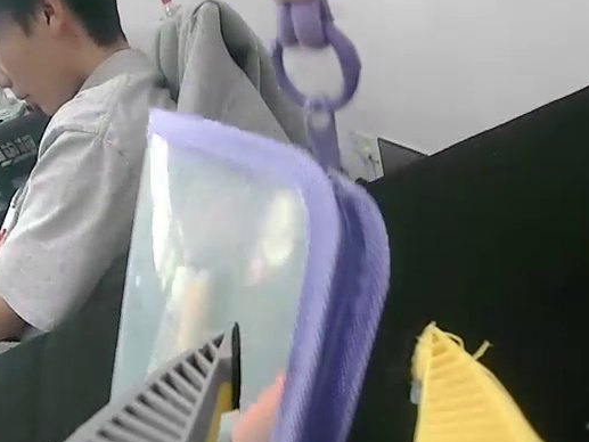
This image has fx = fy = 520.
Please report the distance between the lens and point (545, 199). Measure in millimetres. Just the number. 409
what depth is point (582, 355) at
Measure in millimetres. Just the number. 287
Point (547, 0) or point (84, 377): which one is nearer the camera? point (84, 377)
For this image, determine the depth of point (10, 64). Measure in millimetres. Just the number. 605
